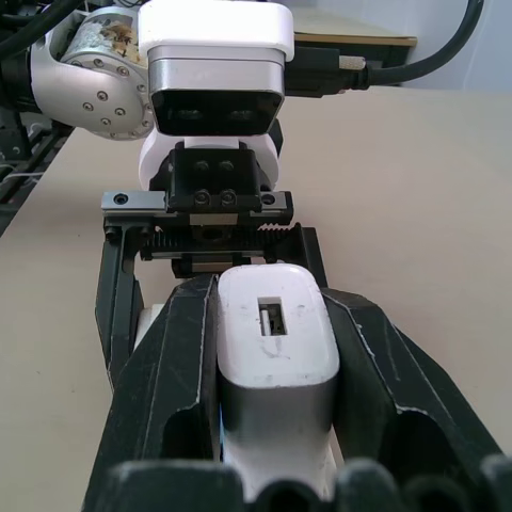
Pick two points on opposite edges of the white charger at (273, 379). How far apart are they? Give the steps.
True size ≈ 2.0 cm
Opposite edges: (221, 380), (336, 379)
Size in the image = √((336 − 221)² + (380 − 379)²) = 115 px
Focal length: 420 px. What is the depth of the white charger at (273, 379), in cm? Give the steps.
Distance from the camera = focal length × true size ÷ size in the image = 420 × 2.0 ÷ 115 = 7.3 cm
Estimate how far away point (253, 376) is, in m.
0.07
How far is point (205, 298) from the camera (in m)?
0.08
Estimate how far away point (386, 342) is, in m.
0.07
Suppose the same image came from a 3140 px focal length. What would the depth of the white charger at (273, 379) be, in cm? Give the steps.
Distance from the camera = focal length × true size ÷ size in the image = 3140 × 2.0 ÷ 115 = 54.6 cm
